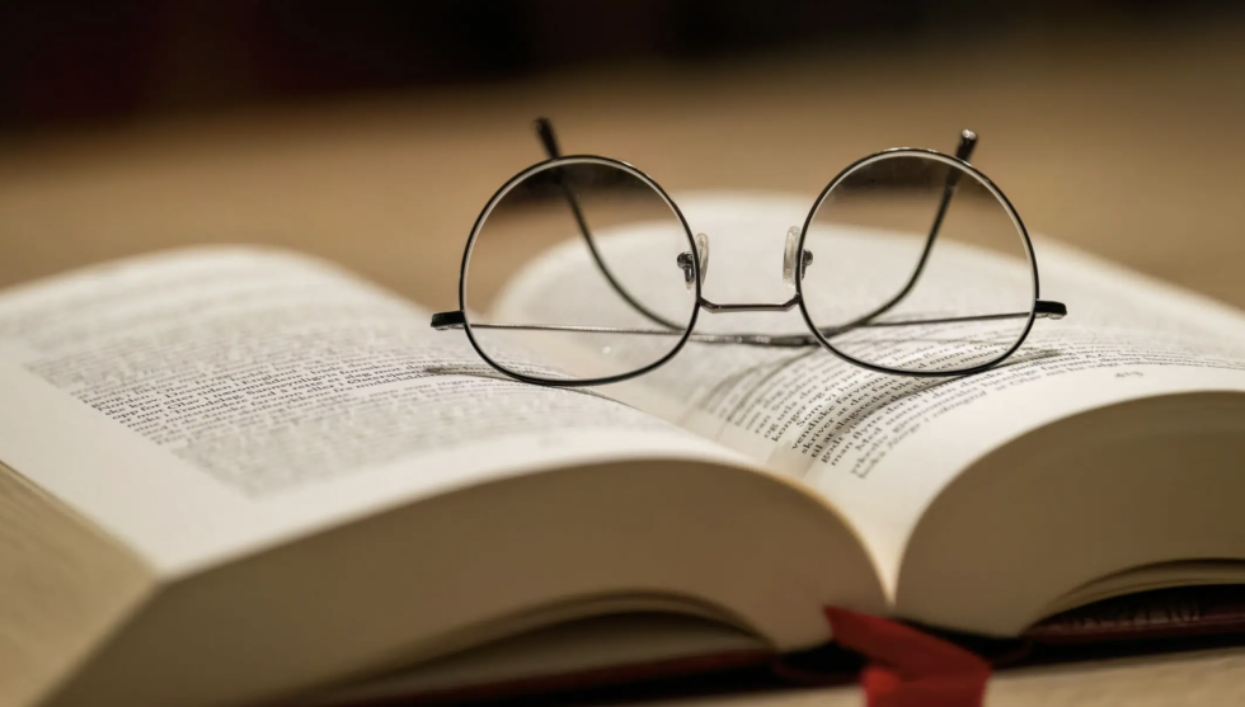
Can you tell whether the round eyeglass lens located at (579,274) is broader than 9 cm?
No.

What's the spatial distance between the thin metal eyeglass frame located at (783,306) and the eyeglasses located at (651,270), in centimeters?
6 cm.

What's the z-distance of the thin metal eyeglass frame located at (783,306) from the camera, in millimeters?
360 mm.

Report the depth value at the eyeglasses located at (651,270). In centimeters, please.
41 cm.

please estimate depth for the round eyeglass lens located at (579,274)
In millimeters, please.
422 mm.

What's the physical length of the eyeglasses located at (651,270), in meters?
0.13 m.

